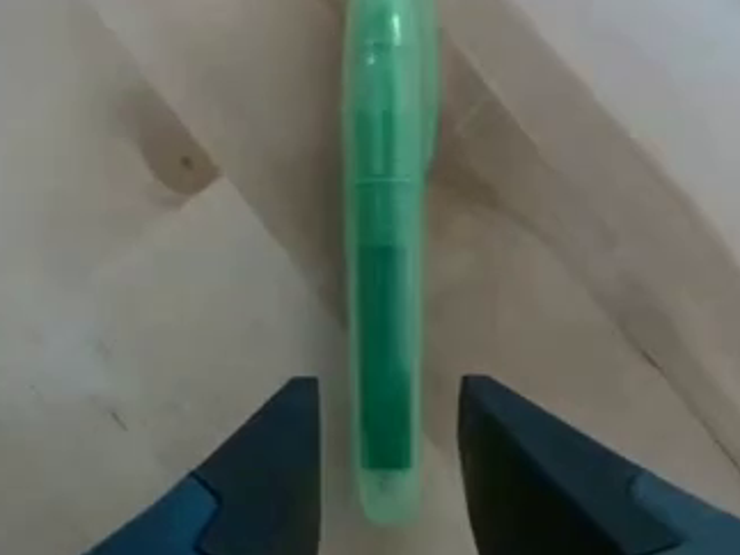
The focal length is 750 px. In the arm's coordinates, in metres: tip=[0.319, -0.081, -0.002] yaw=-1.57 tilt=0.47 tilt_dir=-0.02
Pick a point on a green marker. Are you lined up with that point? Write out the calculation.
Green marker: pixel (381, 225)
Spot straight below the gripper: (399, 411)
Gap right in the image ≈ -0.003 m
Gap up in the image ≈ 0.029 m
Image right, in the arm's axes = (cos(yaw), sin(yaw)) = (cos(-1.57), sin(-1.57)) = (0.001, -1.000)
Image up, in the arm's axes = (-sin(yaw), cos(yaw)) = (1.000, 0.001)
Move = gap right × image right + gap up × image up = -0.003 × (0.001, -1.000) + 0.029 × (1.000, 0.001) = (0.029, 0.003) m
Goal = tip + move = (0.319, -0.081) + (0.029, 0.003) = (0.348, -0.078) m
Length of the move = √(0.029² + 0.003²) = 0.029 m
Lined up (within 0.02 m)? 0.029 ≥ 0.02, so no
